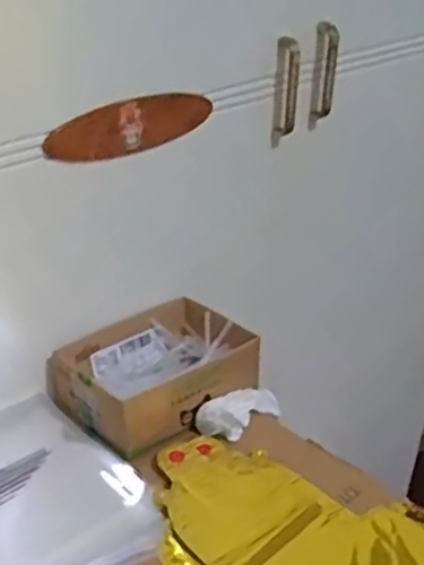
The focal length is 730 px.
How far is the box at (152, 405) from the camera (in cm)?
77.5
